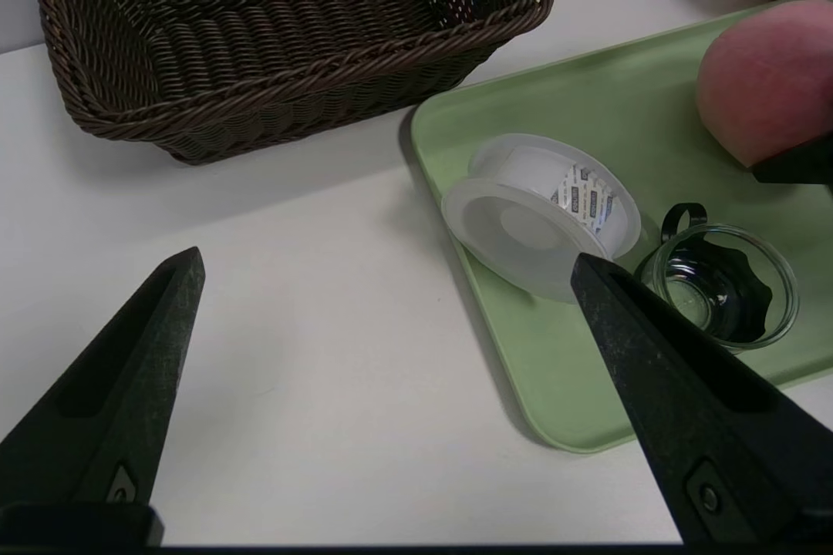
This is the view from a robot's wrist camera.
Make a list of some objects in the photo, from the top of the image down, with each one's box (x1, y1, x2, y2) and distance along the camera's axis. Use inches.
brown wicker basket: [39, 0, 553, 164]; 15.3 in
clear glass cup: [640, 205, 800, 352]; 12.2 in

